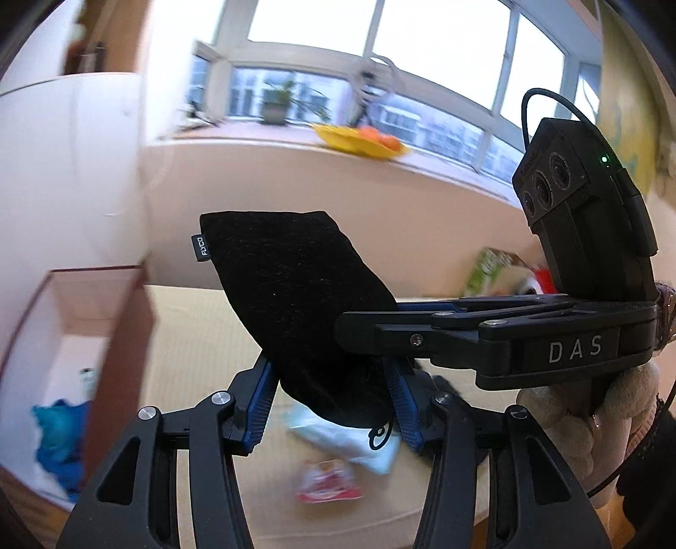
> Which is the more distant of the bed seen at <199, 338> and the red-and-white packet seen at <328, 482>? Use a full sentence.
Between the bed seen at <199, 338> and the red-and-white packet seen at <328, 482>, the object deeper in the scene is the bed.
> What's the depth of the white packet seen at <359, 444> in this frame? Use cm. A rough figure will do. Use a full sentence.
The white packet seen at <359, 444> is at a depth of 24 cm.
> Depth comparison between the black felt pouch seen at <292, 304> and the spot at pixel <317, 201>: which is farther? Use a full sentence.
Out of the black felt pouch seen at <292, 304> and the spot at pixel <317, 201>, the one further from the camera is the spot at pixel <317, 201>.
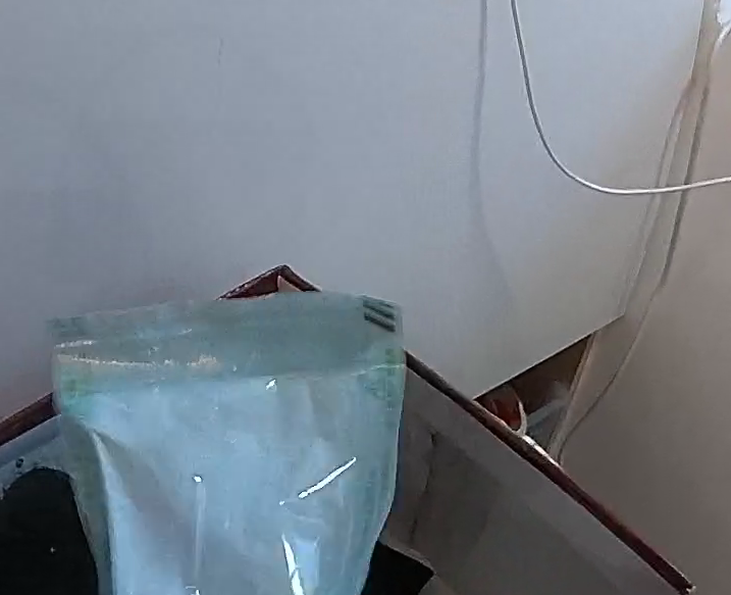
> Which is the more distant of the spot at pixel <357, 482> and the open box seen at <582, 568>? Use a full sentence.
Between the spot at pixel <357, 482> and the open box seen at <582, 568>, the object deeper in the scene is the open box seen at <582, 568>.
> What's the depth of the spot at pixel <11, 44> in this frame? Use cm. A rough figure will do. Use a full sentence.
The spot at pixel <11, 44> is at a depth of 18 cm.
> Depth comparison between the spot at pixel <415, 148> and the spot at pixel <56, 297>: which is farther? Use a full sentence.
Out of the spot at pixel <415, 148> and the spot at pixel <56, 297>, the one further from the camera is the spot at pixel <415, 148>.
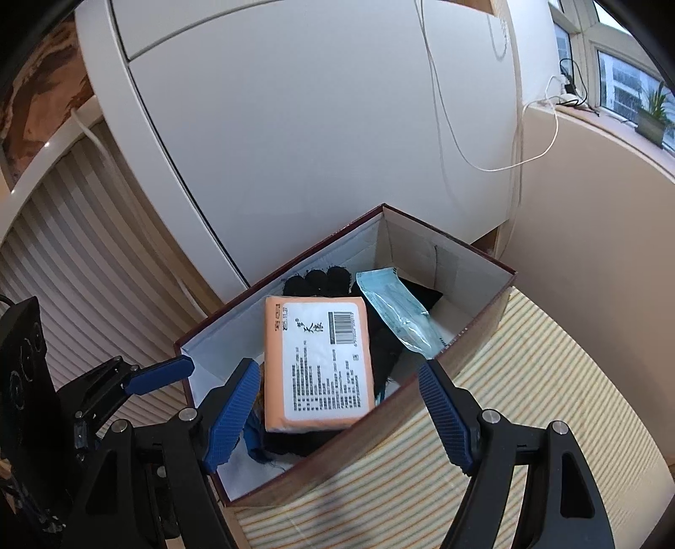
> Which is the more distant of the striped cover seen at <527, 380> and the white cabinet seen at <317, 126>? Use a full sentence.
Between the striped cover seen at <527, 380> and the white cabinet seen at <317, 126>, the object deeper in the scene is the white cabinet.
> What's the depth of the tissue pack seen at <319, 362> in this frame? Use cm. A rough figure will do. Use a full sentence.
The tissue pack seen at <319, 362> is at a depth of 19 cm.
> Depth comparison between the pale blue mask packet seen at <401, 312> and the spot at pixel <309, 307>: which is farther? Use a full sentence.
Out of the pale blue mask packet seen at <401, 312> and the spot at pixel <309, 307>, the one further from the camera is the pale blue mask packet seen at <401, 312>.
